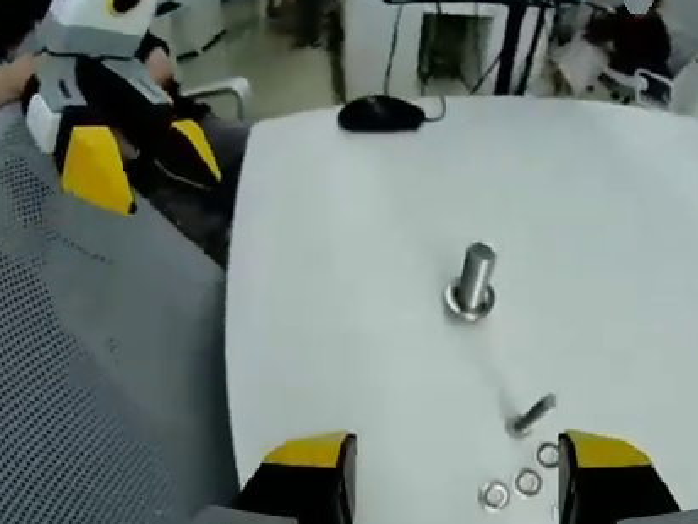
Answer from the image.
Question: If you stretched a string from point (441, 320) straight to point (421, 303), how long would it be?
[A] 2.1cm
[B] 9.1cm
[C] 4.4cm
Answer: [A]

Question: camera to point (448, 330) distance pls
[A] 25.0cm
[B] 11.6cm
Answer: [A]

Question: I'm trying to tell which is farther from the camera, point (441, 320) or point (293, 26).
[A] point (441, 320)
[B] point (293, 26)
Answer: [B]

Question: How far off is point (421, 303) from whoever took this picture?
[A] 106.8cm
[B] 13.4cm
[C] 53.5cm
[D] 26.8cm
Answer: [D]

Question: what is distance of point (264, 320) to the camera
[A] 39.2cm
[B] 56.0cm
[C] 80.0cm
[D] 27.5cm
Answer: [D]

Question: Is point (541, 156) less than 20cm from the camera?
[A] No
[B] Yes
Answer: [A]

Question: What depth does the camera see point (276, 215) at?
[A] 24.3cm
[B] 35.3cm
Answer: [B]

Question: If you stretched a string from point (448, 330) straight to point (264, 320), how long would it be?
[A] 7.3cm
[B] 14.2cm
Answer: [B]

